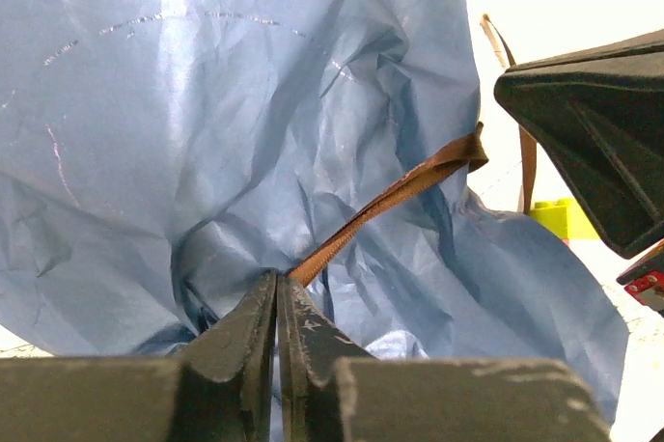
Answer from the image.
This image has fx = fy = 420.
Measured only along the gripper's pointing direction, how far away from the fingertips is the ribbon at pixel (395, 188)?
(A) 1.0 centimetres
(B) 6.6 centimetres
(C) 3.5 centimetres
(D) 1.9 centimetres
(C) 3.5 centimetres
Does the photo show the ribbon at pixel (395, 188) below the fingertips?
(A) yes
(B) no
(B) no
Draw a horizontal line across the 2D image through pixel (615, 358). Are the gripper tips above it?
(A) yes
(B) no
(A) yes
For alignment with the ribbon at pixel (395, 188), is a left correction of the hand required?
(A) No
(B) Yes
(A) No
